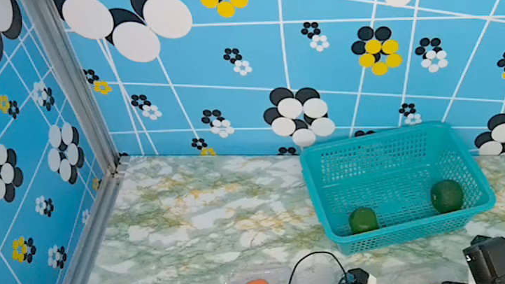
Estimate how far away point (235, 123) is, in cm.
120.0
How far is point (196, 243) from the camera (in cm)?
108.5
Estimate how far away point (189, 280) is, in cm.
102.3
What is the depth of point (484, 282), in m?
0.73
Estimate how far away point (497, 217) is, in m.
1.12
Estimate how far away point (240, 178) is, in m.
1.20
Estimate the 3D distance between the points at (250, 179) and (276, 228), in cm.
16.1
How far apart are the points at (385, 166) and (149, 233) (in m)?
0.54
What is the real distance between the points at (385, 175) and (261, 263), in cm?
35.7
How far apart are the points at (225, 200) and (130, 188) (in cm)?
23.0
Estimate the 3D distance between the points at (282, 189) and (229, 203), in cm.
12.4
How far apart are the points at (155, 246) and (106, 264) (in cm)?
10.2
